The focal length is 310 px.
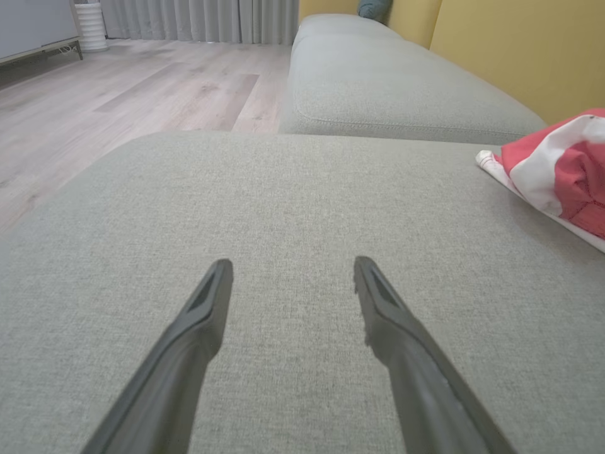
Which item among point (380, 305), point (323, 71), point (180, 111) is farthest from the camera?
point (180, 111)

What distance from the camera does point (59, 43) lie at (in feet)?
7.12

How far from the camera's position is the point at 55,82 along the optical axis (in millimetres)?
1888

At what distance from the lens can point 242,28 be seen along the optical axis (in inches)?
128.55

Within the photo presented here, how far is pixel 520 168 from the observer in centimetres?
24.0

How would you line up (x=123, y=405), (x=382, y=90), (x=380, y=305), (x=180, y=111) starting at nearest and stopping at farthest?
(x=123, y=405) < (x=380, y=305) < (x=382, y=90) < (x=180, y=111)

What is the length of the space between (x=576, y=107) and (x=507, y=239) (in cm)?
60.5

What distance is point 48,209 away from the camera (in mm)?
275

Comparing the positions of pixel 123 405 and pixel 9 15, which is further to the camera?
pixel 9 15

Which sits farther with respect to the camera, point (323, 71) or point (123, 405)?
point (323, 71)

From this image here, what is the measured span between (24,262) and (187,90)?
1885 millimetres

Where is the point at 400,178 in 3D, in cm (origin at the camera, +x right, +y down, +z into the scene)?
(9.8, -4.8, 31.4)

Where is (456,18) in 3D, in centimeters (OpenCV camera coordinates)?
(58.4, -79.1, 118.9)

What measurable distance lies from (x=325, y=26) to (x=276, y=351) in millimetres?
1858

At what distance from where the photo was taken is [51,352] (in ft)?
0.53

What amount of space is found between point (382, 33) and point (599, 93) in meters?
1.09

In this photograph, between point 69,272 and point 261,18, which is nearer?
point 69,272

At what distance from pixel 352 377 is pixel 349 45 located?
1167 millimetres

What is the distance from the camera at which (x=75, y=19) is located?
2.31 m

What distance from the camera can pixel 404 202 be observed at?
0.28m

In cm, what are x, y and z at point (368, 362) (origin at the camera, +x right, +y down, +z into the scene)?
(3.6, 7.4, 16.6)

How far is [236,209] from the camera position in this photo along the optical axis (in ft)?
0.86

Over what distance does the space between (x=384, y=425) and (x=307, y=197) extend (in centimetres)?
18.6
